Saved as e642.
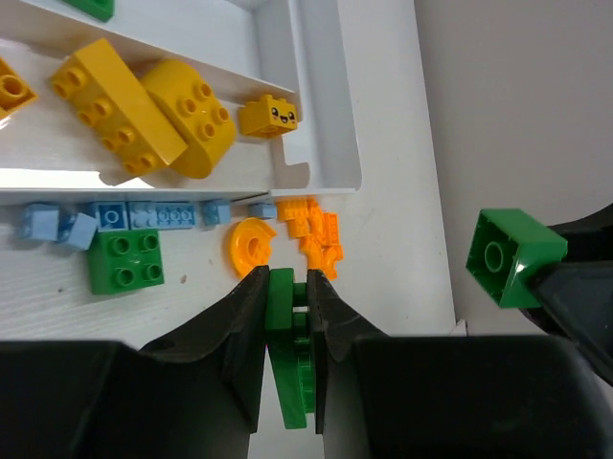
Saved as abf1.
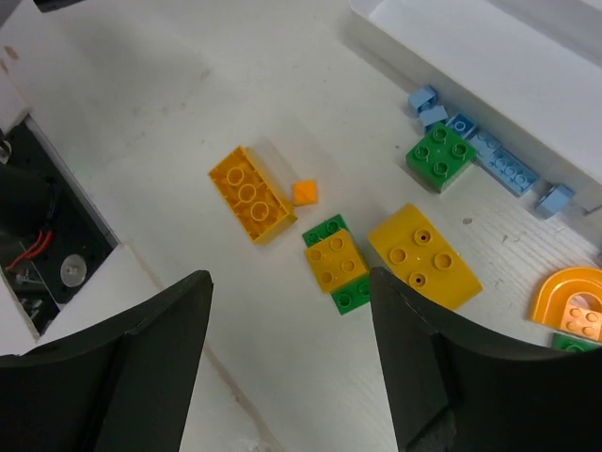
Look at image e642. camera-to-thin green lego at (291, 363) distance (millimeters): 129
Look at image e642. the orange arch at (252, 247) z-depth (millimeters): 284
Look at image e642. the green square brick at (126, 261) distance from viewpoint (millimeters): 191
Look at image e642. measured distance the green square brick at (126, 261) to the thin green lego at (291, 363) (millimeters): 112
